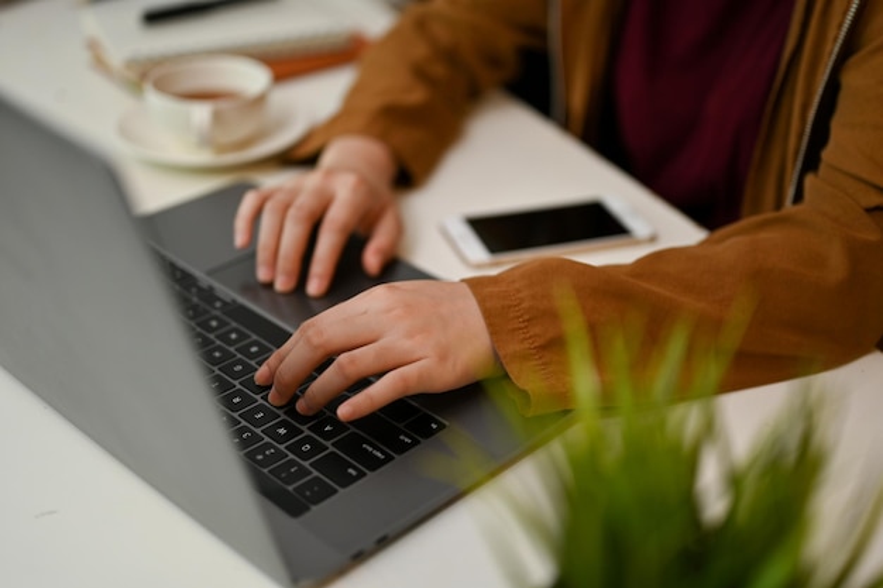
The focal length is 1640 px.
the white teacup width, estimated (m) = 0.09
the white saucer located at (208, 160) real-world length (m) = 0.13
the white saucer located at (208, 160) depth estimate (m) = 1.22
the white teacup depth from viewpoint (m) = 1.28
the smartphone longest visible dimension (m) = 0.14
